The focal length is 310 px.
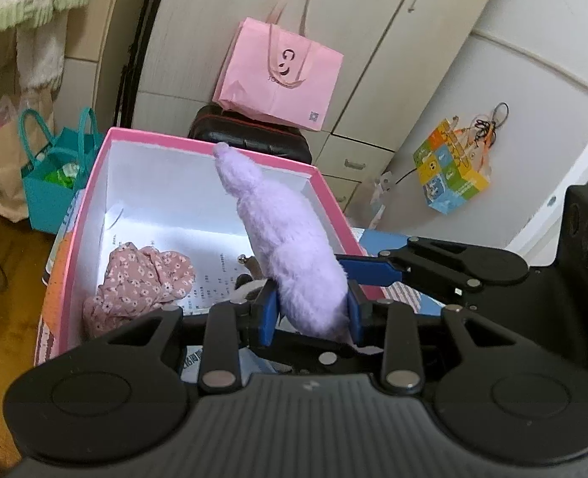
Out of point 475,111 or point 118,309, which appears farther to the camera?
point 475,111

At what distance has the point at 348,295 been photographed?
13.0 centimetres

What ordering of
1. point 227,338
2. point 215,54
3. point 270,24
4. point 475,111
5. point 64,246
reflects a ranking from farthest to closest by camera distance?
point 475,111 → point 215,54 → point 270,24 → point 64,246 → point 227,338

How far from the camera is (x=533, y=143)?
69.7cm

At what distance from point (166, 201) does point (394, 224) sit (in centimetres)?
112.4

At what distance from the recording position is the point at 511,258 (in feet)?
0.516

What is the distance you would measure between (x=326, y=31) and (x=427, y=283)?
91.4cm

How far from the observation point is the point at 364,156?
4.077ft

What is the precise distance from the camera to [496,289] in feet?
0.458

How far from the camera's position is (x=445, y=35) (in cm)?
87.3

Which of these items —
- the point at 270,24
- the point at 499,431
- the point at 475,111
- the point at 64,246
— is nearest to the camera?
the point at 499,431

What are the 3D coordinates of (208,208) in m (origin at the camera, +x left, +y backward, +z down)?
(0.087, -0.310, -0.030)

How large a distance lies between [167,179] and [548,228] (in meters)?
1.019

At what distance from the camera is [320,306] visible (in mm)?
126

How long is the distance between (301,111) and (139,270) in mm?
768

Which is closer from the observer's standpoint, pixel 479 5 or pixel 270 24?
pixel 270 24

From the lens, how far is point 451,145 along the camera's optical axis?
0.891 metres

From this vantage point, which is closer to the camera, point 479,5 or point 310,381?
point 310,381

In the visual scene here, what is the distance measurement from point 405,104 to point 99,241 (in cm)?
116.5

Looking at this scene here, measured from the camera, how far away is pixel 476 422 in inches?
1.75

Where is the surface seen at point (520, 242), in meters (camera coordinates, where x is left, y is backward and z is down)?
(-0.681, -0.767, 0.025)

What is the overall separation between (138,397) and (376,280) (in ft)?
0.521

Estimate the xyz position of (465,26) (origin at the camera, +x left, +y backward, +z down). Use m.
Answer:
(-0.644, -0.850, -0.791)
